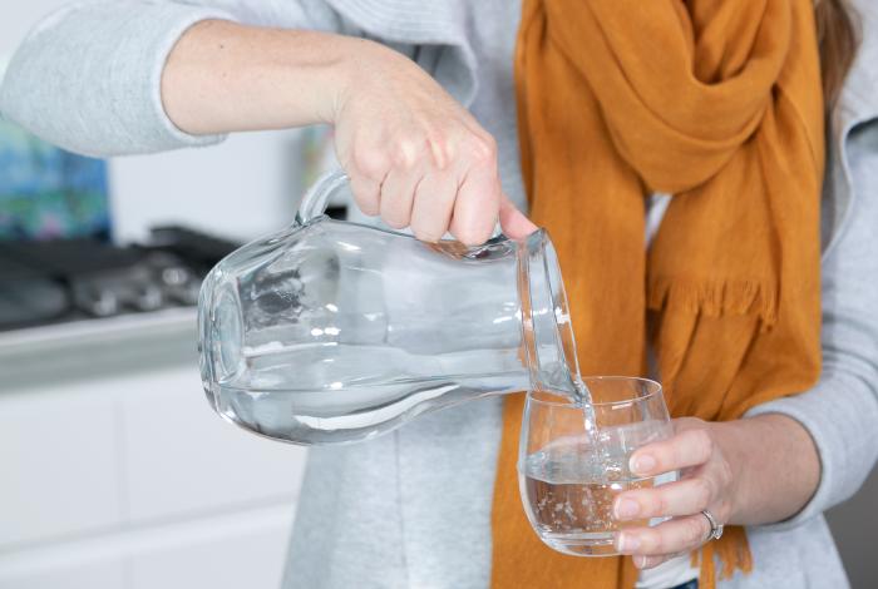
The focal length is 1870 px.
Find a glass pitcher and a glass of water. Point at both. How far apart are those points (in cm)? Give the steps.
Glass pitcher: pixel (375, 326), depth ≈ 107.2 cm
Glass of water: pixel (587, 460), depth ≈ 111.8 cm
Offset in the image plane ≈ 14.9 cm
Depth offset = 111.8 − 107.2 = 4.6 cm
Straight-line distance = √(offset in the image plane² + depth offset²) = √(14.9² + 4.6²) = 15.6 cm
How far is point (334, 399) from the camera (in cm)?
108.0
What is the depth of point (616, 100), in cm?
134.7
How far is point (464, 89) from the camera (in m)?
1.321
